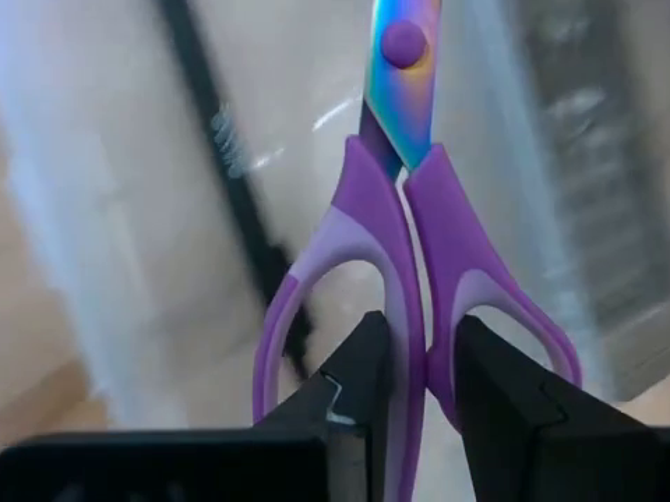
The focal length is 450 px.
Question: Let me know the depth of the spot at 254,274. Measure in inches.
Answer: About 6 in.

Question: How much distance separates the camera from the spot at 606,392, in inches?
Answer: About 8 in.

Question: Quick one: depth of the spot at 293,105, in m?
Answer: About 0.16 m.

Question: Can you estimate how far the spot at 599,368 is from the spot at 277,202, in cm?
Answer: About 17 cm.

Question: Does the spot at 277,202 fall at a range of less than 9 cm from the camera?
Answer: No.

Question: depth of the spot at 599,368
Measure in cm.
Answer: About 20 cm.

